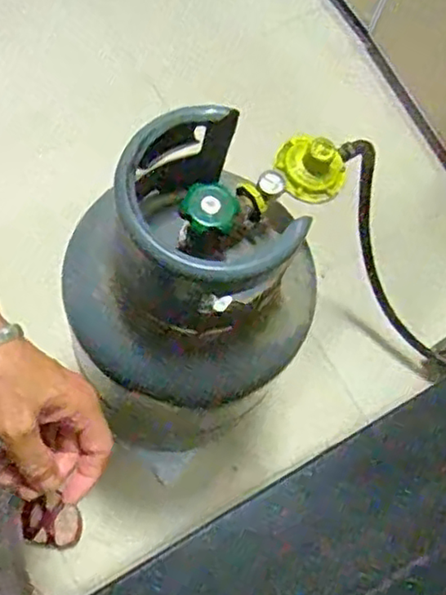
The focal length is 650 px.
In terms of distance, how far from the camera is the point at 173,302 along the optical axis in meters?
0.72

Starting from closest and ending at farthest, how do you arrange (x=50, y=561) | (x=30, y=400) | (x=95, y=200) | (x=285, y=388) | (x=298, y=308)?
(x=30, y=400)
(x=95, y=200)
(x=298, y=308)
(x=50, y=561)
(x=285, y=388)

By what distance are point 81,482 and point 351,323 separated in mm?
984

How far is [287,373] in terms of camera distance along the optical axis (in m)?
1.31

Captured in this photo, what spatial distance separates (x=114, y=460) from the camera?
3.692 feet

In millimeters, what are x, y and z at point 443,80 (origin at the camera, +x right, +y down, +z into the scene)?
(422, -415, 1262)

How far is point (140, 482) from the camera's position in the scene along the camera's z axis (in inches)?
44.09

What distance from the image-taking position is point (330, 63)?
1310mm

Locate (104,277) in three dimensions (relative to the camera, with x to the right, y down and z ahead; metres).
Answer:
(-0.135, -0.023, 0.741)

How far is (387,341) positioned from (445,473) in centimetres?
84.5

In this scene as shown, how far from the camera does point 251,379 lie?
740 millimetres

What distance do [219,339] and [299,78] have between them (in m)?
0.85

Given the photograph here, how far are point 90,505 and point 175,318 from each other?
1.760 ft

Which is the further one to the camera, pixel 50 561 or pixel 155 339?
pixel 50 561

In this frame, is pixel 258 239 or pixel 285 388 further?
pixel 285 388

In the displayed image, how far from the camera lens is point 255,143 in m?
1.53

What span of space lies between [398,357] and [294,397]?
22.3cm

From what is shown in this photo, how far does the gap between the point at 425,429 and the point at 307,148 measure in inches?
13.05

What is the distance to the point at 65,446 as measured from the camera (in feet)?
1.39

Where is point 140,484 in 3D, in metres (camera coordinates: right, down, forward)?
(-0.142, 0.322, 1.119)

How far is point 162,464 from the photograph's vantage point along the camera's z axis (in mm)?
1121

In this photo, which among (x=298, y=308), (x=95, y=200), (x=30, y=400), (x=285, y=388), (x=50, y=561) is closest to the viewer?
(x=30, y=400)

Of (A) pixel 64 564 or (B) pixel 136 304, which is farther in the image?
(A) pixel 64 564
